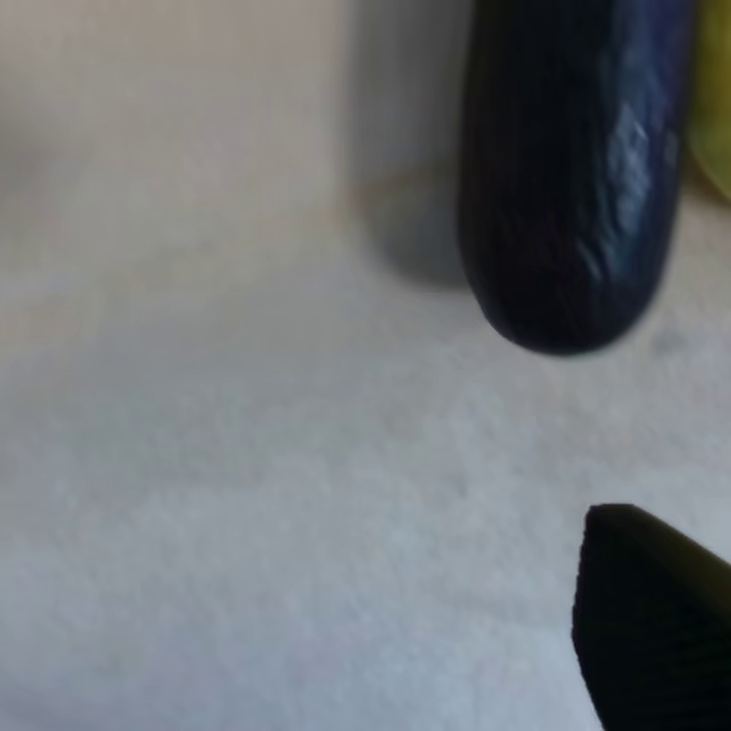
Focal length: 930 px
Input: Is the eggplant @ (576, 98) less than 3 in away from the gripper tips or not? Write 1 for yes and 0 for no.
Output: 0
